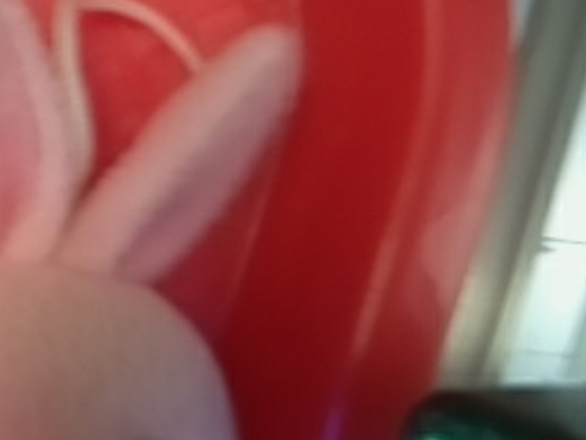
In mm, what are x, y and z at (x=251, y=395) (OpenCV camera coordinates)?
(-4, 19, 80)

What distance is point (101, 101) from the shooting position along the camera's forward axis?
8.3cm

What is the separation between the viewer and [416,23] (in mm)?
80

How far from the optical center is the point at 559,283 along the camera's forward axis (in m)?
0.093

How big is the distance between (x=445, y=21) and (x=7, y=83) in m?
0.044

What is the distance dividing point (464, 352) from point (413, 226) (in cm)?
2.2

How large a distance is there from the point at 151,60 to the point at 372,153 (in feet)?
0.089

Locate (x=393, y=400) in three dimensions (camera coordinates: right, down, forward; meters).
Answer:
(0.010, 0.017, 0.075)

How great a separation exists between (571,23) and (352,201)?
42 millimetres

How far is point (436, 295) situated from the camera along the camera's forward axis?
7.7cm

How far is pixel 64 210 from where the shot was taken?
0.071 metres

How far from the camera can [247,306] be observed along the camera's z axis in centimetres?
8.5

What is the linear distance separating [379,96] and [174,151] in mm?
22

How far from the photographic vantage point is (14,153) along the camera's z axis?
0.231ft

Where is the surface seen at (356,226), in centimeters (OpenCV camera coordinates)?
(0.6, 0.1, 7.9)

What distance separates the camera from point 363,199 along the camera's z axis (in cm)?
7.9

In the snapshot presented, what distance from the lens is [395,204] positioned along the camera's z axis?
7.7 cm
